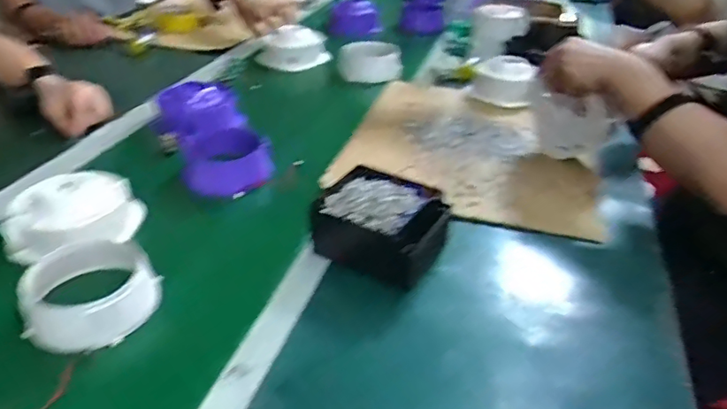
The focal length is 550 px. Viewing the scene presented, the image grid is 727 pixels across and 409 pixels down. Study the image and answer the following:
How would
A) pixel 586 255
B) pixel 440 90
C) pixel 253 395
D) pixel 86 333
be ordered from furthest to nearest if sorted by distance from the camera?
pixel 440 90 > pixel 586 255 > pixel 86 333 > pixel 253 395

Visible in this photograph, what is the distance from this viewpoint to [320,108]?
1242 mm

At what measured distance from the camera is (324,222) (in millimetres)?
641

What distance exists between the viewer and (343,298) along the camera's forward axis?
1.934ft

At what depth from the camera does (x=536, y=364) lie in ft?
1.77

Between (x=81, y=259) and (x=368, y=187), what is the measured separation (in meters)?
0.33

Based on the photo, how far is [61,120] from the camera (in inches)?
36.20

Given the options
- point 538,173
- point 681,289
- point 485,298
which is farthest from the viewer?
point 681,289

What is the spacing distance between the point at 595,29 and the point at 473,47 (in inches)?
28.43

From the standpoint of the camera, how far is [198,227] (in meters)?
0.83

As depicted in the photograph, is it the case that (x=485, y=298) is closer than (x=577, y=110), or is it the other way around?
(x=485, y=298)

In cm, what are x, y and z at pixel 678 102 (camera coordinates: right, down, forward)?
(37.9, -12.2, 65.3)

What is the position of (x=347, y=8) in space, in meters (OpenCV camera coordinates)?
(-0.043, -0.525, 1.499)

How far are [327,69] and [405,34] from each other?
47.0cm

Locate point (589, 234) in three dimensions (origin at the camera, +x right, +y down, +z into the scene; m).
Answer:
(0.303, 0.040, 0.723)

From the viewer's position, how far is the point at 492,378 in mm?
523

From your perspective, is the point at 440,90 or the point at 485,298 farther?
the point at 440,90

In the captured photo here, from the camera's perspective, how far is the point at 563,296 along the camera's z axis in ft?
1.98

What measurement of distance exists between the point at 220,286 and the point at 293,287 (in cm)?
26.5

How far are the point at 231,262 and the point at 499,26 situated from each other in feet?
2.79

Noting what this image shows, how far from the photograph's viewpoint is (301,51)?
4.158 feet

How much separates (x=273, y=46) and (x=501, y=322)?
2.943ft

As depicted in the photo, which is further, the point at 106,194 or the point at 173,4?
the point at 173,4
